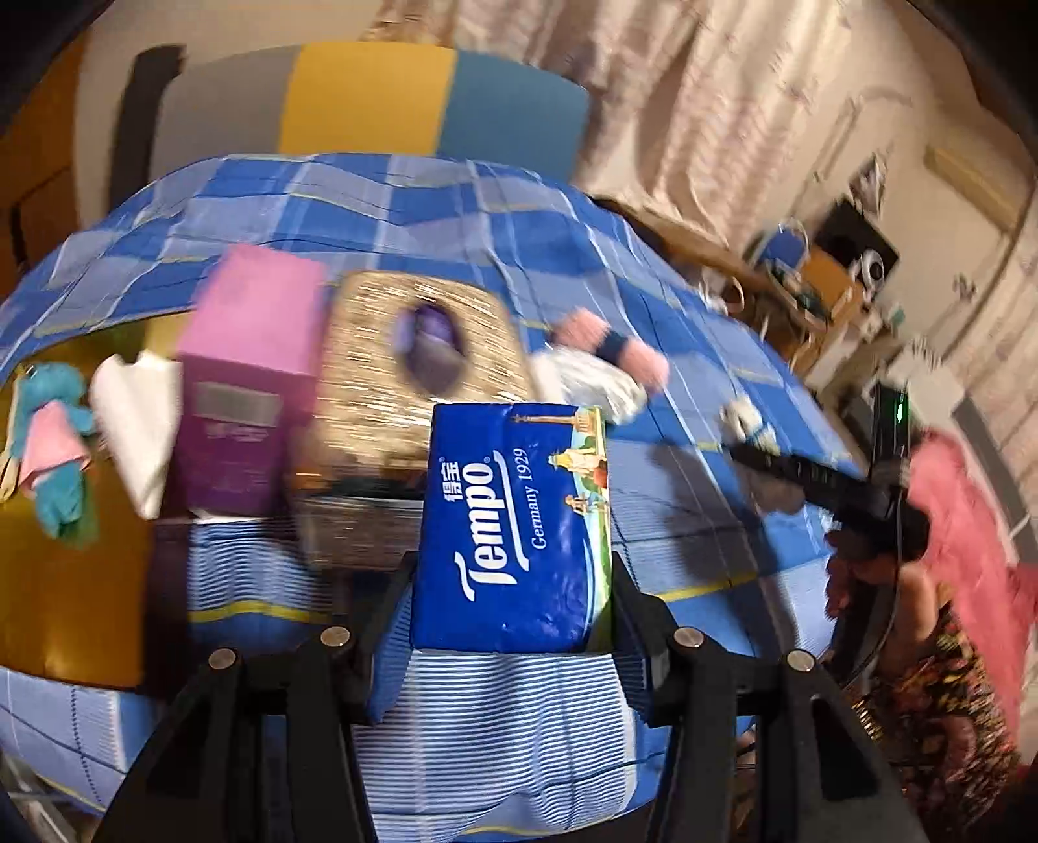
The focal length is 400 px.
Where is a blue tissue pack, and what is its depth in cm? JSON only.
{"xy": [513, 551], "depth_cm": 10.1}
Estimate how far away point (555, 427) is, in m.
0.118
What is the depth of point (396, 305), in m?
0.206
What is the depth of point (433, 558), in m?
0.101
